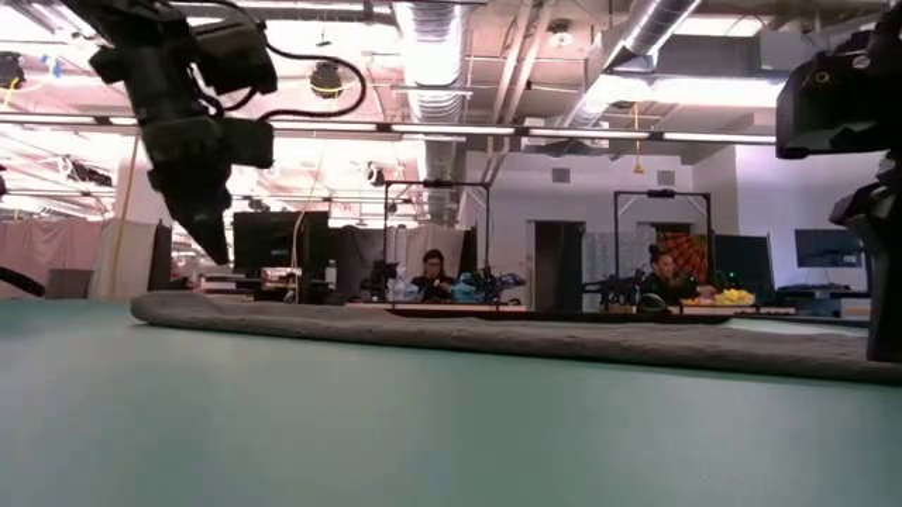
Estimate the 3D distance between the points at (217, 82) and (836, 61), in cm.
47.3
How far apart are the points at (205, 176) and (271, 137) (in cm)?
7.9
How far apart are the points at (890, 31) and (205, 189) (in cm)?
45.6
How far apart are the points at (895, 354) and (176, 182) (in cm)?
48.7
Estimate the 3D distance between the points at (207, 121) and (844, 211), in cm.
43.5
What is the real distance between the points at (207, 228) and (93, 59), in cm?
18.7
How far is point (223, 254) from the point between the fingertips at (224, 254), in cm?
1.6
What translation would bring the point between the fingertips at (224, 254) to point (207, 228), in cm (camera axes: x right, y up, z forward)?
-0.3, 2.3, -2.4
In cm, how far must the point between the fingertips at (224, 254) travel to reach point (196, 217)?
4.5
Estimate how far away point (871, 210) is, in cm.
27.1
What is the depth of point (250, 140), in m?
0.445
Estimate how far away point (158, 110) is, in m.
0.415
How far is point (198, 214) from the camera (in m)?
0.406
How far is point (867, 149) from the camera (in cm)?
22.4
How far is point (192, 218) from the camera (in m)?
0.404
